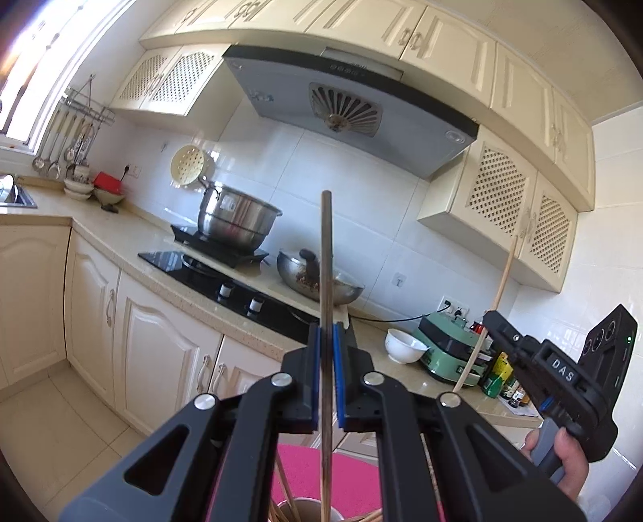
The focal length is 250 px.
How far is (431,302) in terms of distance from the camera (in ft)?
3.637

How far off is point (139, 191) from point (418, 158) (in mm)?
1528

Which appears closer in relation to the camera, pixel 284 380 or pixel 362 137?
pixel 284 380

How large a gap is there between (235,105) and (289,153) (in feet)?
1.455

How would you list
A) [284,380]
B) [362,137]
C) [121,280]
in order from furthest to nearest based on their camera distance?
[362,137] → [121,280] → [284,380]

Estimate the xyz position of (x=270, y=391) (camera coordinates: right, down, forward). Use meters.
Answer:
(-0.017, 0.040, 0.072)

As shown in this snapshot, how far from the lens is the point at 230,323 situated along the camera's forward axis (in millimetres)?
560

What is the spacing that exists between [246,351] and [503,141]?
119.3cm

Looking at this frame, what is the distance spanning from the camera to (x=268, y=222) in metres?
0.846

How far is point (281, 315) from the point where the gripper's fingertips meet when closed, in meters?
0.641

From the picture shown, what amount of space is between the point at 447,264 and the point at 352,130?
2.474 feet

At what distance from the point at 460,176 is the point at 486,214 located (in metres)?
0.170

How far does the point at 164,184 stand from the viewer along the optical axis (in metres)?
1.132

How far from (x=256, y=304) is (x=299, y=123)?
2.881 ft

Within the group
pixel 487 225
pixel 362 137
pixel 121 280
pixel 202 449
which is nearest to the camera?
pixel 202 449

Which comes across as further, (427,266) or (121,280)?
(427,266)

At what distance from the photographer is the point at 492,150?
28.71 inches

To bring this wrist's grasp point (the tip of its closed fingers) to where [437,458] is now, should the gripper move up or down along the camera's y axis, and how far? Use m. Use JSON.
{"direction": "down", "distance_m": 0.022}

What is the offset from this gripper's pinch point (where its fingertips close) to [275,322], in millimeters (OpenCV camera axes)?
(-137, 117, 548)

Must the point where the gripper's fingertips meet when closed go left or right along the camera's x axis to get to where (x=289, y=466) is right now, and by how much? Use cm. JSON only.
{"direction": "left", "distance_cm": 5.6}

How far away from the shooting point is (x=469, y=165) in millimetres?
739

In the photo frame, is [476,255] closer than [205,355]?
No

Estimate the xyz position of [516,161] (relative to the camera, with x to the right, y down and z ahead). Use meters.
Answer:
(0.806, -0.448, 0.725)

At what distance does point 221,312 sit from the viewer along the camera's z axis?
23.02 inches

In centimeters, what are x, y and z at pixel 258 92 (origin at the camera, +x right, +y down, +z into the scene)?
(-27.7, -74.9, 82.6)

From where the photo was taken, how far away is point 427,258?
3.589ft

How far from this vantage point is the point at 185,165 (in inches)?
42.32
